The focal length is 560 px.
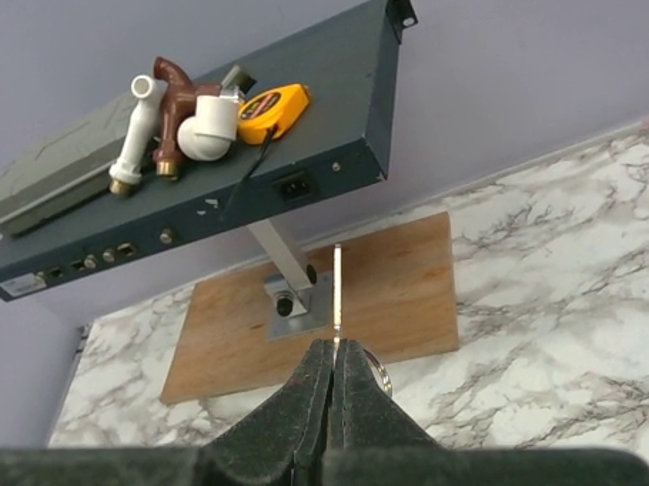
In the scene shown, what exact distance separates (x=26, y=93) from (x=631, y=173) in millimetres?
782

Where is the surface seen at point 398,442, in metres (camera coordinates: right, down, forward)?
(0.011, 0.029, 0.079)

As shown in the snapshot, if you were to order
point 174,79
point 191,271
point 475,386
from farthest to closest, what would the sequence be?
point 191,271 > point 475,386 > point 174,79

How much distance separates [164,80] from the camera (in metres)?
0.514

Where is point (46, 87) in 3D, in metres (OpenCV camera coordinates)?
(-0.356, -0.198, 0.752)

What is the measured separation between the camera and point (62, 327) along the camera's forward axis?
106.9 cm

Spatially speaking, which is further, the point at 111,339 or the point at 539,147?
the point at 111,339

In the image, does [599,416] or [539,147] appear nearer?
[599,416]

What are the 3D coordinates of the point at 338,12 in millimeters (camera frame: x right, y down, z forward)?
(18, -268, 668)

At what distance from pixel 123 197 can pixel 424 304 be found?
36.9 centimetres

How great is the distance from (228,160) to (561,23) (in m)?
0.447

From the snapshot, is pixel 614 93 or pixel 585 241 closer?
pixel 585 241

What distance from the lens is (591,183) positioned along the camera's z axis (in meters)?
0.710

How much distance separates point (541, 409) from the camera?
1.788ft

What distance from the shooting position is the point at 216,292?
91.7 cm

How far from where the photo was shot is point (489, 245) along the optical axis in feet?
2.371

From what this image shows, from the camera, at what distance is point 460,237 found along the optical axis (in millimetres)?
758

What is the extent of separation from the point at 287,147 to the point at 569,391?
36.9 cm

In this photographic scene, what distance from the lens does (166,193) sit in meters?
0.506

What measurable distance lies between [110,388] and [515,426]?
0.647 m

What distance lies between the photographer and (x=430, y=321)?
26.48 inches

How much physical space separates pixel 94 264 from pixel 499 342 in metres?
0.432

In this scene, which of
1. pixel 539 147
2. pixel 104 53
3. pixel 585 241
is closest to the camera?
pixel 585 241
